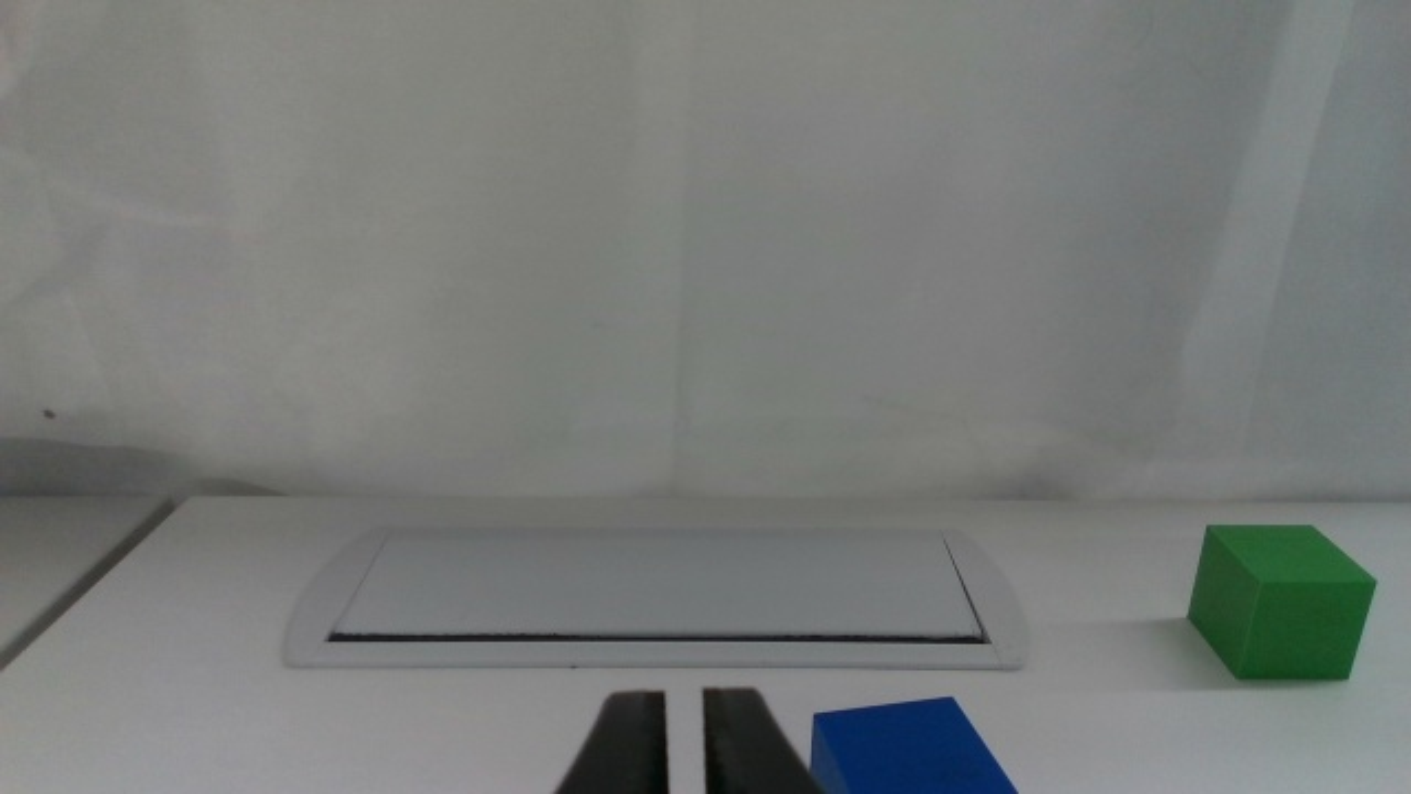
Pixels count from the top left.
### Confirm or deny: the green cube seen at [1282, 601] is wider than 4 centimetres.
yep

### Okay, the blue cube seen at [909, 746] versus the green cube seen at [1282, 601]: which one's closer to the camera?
the blue cube

